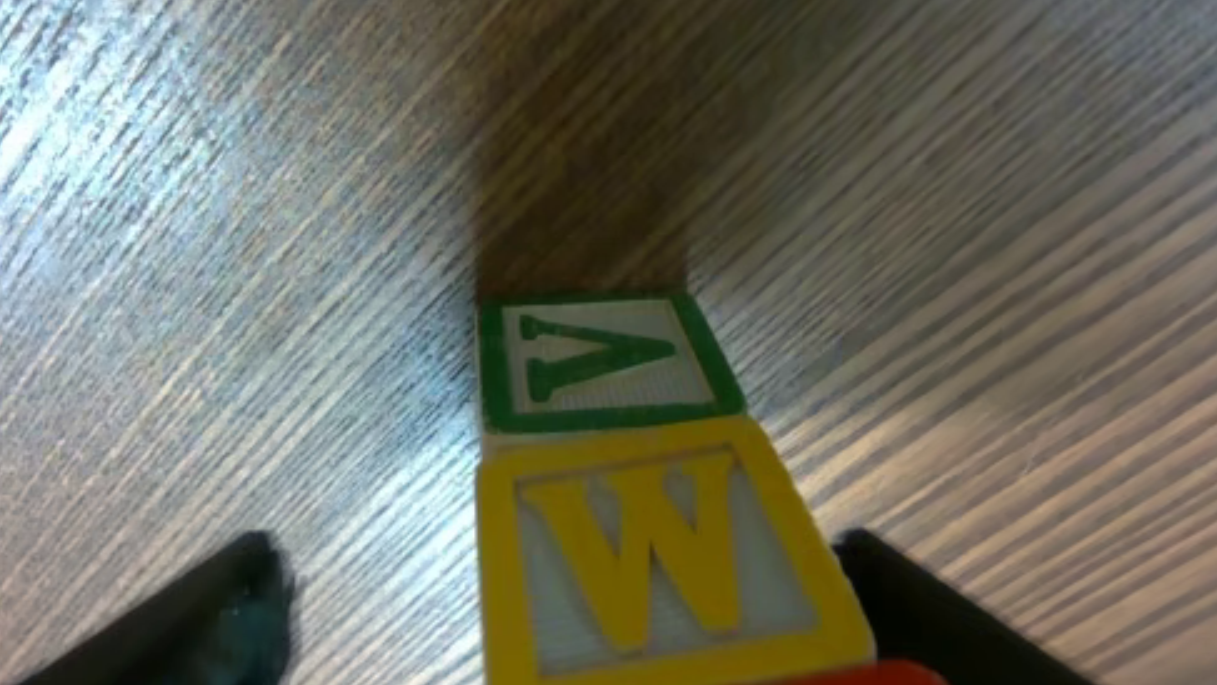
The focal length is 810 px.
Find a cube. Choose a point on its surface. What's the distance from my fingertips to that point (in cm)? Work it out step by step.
Where the fingertips would meet: pixel (555, 574), depth ~ 9.5 cm
Cube: pixel (665, 588), depth ~ 6.8 cm
Forward = object depth - fingertip depth = 6.8 - 9.5 = -2.7 cm
Right of the fingertips ~ 1.0 cm
Down from the fingertips ~ -0.8 cm
Straight-line distance = sqrt(forward**2 + right**2 + down**2) = sqrt((-2.7)**2 + 1.0**2 + (-0.8)**2) = 3.0 cm
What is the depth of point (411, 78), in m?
0.10
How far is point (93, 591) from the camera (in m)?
0.13
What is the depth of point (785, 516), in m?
0.07
